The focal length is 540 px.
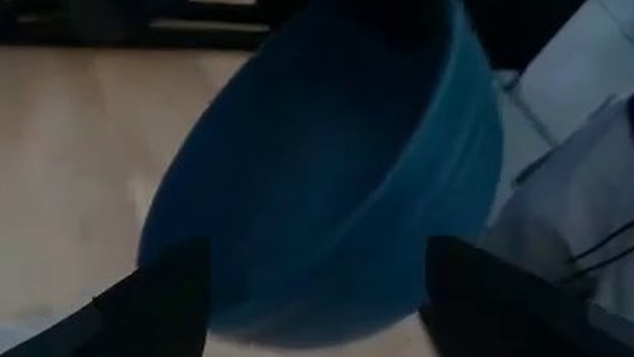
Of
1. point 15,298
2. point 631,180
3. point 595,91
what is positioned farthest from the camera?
point 595,91

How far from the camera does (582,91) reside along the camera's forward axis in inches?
80.14

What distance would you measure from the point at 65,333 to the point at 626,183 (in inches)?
30.54

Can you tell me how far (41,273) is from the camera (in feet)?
1.332

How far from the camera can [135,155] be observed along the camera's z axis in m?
0.515

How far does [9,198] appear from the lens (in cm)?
43.1

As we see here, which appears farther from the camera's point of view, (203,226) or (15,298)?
(15,298)

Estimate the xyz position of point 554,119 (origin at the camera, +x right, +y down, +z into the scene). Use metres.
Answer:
(0.900, -0.228, 2.120)

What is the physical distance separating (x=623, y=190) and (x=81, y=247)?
0.652 meters

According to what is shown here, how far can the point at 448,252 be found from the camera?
0.326 ft

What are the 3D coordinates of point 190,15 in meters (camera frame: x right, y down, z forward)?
(-0.163, -0.209, 0.667)

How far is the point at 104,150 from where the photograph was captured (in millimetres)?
503

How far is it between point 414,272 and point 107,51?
538 millimetres

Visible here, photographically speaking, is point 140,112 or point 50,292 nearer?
point 50,292

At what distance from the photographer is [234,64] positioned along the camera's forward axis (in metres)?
0.665

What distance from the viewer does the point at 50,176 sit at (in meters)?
0.460
